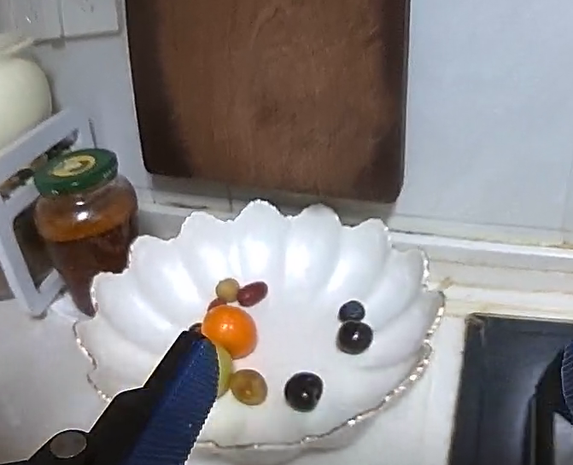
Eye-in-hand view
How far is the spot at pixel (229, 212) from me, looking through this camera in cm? Looks like 57.3 centimeters.
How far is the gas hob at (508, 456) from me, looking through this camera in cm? Looks like 32.0 centimeters.
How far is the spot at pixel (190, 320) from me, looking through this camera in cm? Looks like 47.7 centimeters.
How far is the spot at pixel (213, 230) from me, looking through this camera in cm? Looks like 51.4 centimeters.
